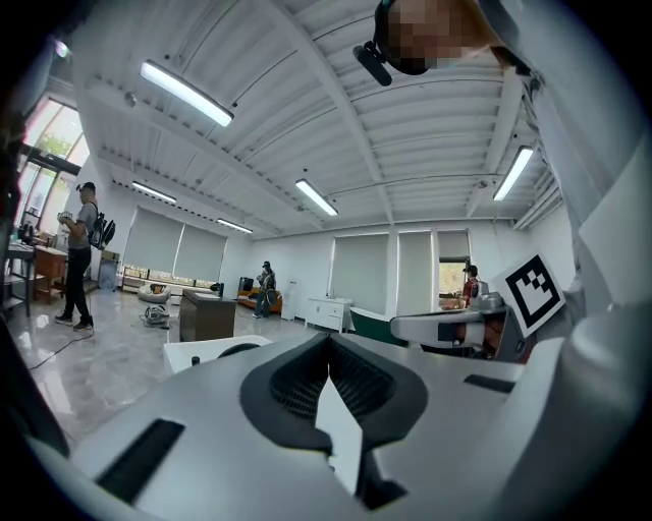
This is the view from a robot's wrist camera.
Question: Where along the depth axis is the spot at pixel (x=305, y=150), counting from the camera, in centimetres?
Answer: 194.1 cm

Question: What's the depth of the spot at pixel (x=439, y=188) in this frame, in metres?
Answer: 2.300 m

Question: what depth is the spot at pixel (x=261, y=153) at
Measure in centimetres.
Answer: 199.0 cm

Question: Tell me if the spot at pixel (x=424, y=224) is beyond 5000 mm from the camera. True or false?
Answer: False

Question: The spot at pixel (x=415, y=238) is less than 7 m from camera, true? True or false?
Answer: True

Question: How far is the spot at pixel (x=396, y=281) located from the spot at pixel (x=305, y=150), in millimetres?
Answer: 3231 mm

